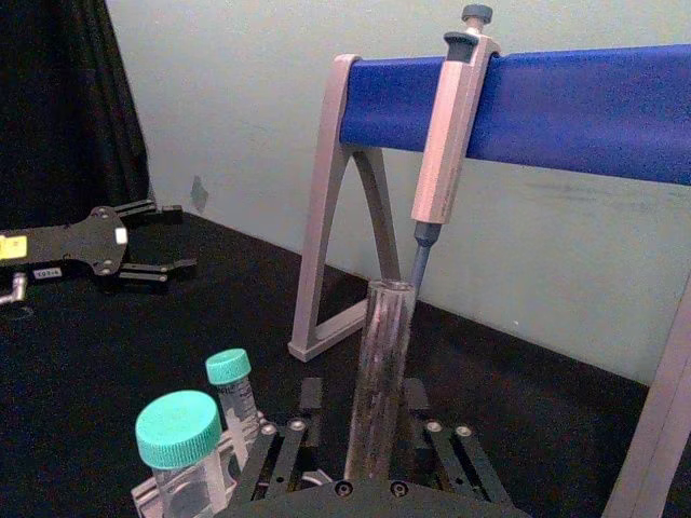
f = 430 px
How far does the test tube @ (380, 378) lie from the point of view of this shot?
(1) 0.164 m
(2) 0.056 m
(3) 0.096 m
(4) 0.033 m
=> 1
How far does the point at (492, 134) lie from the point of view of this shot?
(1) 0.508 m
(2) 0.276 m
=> 2
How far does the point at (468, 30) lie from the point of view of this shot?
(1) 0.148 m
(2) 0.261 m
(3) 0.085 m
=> 2
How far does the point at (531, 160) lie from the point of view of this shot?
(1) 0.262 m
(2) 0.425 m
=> 1
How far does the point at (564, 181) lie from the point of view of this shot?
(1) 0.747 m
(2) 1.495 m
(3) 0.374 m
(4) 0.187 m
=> 3
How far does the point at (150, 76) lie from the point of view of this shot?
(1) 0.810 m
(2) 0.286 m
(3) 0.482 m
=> 1
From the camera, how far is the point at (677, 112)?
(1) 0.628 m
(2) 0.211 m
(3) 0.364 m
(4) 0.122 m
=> 2
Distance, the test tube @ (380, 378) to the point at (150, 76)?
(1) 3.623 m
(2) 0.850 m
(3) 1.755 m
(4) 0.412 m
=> 2
